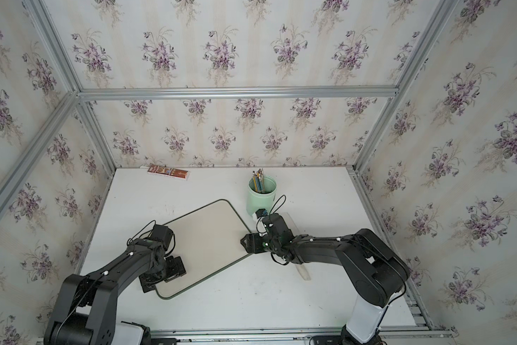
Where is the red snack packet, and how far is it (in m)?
(173, 173), 1.200 m
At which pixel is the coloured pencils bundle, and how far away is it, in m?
(258, 177), 0.953 m
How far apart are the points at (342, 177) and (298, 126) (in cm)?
33.1
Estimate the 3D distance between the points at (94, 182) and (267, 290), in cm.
83.9
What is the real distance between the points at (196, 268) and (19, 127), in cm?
68.0
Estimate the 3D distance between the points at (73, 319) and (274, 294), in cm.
61.5
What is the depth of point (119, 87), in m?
0.976
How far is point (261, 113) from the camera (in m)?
1.074
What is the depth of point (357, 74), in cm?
94.6
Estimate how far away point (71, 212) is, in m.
0.957
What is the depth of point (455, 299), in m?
0.775
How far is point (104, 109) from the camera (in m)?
1.048
